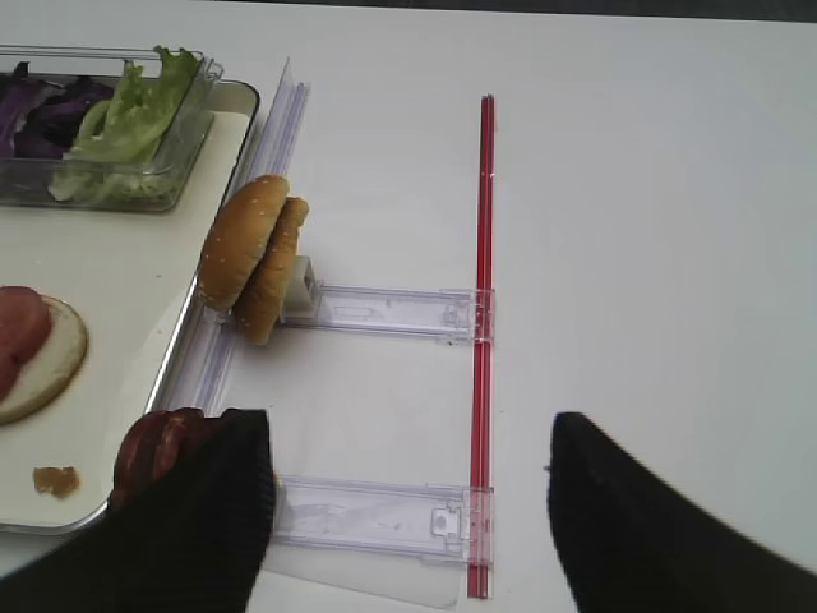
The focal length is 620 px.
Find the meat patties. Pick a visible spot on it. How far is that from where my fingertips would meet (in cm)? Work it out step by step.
Where the fingertips would meet: pixel (411, 459), depth ~ 11.9 cm
Meat patties: pixel (158, 446), depth ~ 29.1 cm
Forward = object depth - fingertip depth = 29.1 - 11.9 = 17.2 cm
Right of the fingertips ~ -11.7 cm
Down from the fingertips ~ 4.1 cm
Total distance = sqrt(forward**2 + right**2 + down**2) = sqrt(17.2**2 + (-11.7)**2 + 4.1**2) = 21.2 cm
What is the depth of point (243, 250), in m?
0.326
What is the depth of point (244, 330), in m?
0.357
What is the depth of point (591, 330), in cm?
39.7
